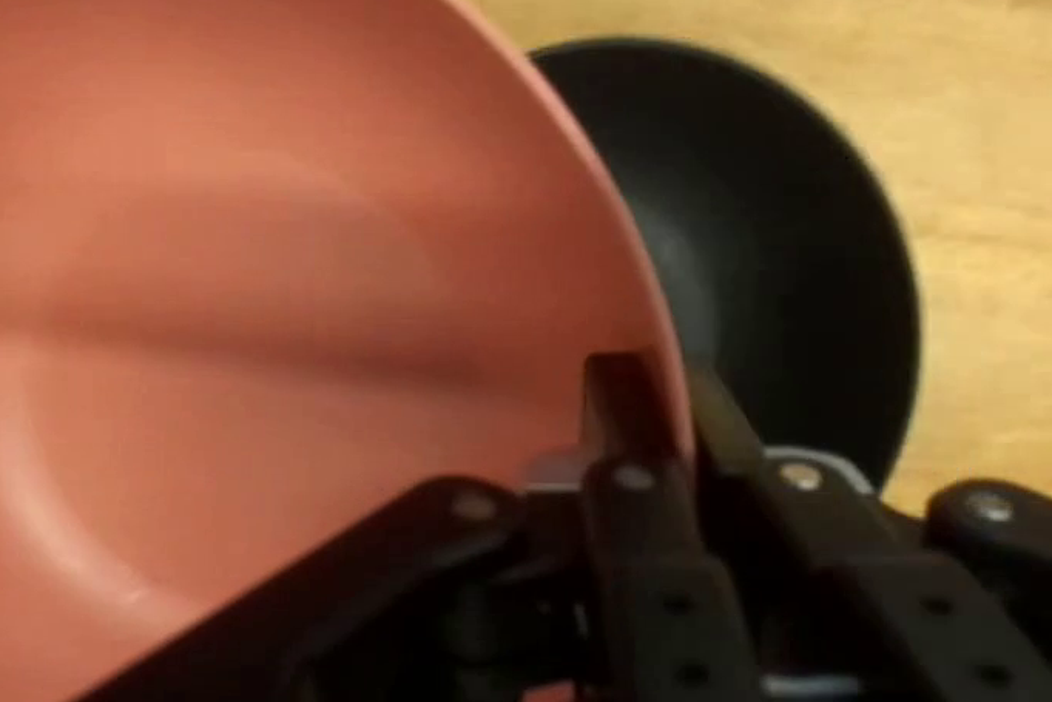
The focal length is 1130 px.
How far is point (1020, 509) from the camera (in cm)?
11.8
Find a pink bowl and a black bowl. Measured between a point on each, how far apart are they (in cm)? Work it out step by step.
Pink bowl: at (192, 216), depth ≈ 21.4 cm
Black bowl: at (793, 246), depth ≈ 35.3 cm
Difference across the image ≈ 15.7 cm
Depth difference = 35.3 - 21.4 = 13.9 cm
Total distance = √(difference across the image² + depth difference²) = √(15.7² + 13.9²) = 21.0 cm
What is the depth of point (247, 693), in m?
0.092
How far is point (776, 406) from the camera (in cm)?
36.6
